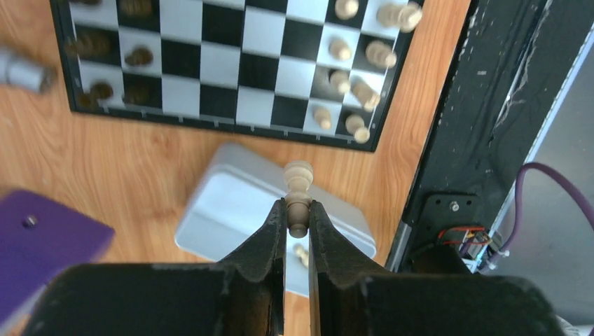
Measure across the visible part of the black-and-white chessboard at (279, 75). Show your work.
Physical span ≈ 28.4 cm
Opposite edges: (65, 75), (398, 75)
Span in pixels = 398 - 65 = 333 px
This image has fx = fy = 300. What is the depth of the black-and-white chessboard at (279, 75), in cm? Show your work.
Depth = focal length × physical span / span in pixels = 300 × 28.4 / 333 = 25.6 cm
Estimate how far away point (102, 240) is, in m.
0.328
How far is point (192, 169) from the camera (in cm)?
31.8
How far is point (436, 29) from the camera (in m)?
0.272
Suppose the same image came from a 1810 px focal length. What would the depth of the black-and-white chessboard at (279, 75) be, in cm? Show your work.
Depth = focal length × physical span / span in pixels = 1810 × 28.4 / 333 = 154.4 cm
